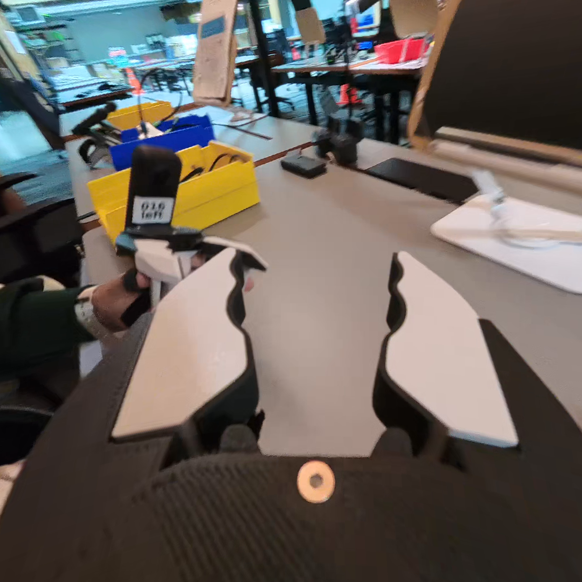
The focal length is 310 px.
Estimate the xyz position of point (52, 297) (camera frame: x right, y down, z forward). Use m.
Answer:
(-0.265, 0.004, 0.376)

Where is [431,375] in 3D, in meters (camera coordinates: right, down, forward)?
(0.034, 0.020, 0.072)

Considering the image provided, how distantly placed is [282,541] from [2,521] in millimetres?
45

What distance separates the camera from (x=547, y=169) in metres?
0.271

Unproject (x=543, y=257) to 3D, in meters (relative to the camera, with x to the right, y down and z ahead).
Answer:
(0.335, -0.045, 0.372)

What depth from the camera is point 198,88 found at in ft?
4.117

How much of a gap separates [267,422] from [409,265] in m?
0.243

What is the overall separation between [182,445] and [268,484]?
22mm

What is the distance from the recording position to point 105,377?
0.254ft

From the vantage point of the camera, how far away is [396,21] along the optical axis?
5.484 feet

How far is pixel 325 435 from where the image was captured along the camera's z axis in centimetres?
28.3

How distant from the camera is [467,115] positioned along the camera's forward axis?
1.090 ft

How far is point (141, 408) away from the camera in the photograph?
0.070 meters

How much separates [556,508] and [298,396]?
276mm

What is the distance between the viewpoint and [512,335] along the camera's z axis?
0.309m

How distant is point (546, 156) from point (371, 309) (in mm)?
241

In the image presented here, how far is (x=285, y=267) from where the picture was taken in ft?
1.572
